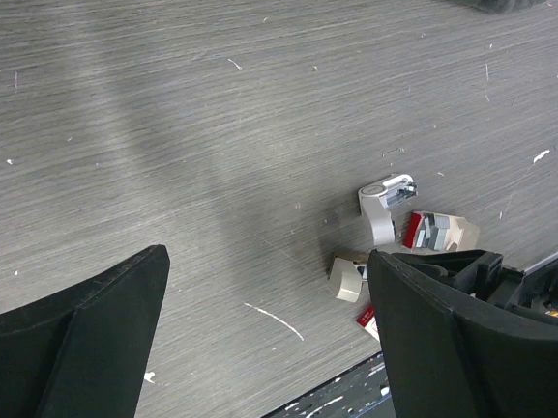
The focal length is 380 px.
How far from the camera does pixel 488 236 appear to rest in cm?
45.7

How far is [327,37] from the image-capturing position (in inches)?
11.92

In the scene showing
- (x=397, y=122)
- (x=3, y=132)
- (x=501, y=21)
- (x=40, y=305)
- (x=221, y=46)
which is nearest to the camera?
(x=40, y=305)

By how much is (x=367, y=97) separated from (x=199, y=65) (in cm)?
15.0

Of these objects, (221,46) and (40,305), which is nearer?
(40,305)

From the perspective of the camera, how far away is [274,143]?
0.30 metres

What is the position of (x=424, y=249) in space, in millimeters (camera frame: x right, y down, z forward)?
(156, 44, 409)

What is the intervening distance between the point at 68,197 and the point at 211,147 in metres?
0.10

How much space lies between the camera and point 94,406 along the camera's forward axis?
8.7 cm

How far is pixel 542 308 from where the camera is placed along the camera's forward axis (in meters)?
0.53

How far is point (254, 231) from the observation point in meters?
0.31

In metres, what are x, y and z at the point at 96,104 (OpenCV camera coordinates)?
(-0.118, -0.067, 0.241)

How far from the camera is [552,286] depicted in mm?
517

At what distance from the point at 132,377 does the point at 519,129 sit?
0.48 m

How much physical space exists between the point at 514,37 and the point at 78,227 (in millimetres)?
453

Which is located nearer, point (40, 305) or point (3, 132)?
point (40, 305)

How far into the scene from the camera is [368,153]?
348 millimetres

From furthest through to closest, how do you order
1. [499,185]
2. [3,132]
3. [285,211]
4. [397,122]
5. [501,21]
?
1. [499,185]
2. [501,21]
3. [397,122]
4. [285,211]
5. [3,132]

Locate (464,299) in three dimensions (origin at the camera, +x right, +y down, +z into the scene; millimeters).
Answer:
(46, 22, 94)

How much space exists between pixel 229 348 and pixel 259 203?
13.2 cm

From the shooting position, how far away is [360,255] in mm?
361

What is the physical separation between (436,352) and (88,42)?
252mm

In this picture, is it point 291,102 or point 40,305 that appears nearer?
point 40,305
